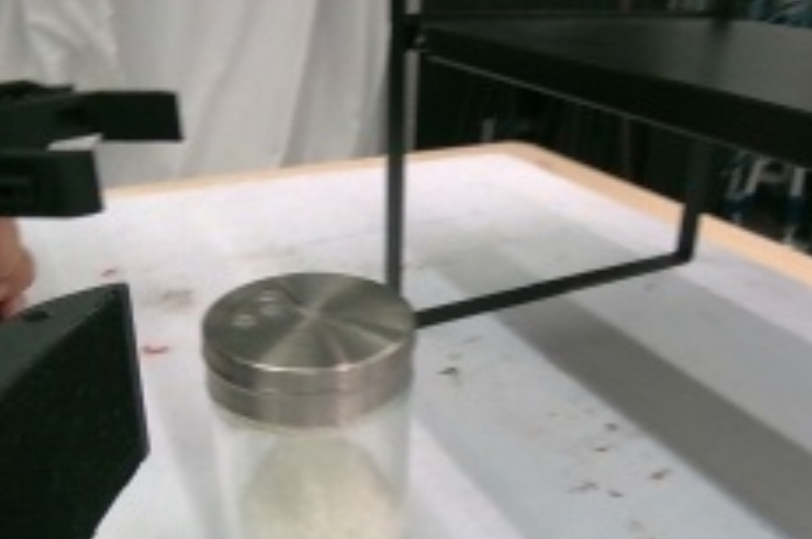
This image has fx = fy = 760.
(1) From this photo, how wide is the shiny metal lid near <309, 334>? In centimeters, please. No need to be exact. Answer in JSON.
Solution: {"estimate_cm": 4}
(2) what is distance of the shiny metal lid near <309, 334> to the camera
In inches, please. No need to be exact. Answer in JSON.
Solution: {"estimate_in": 7}
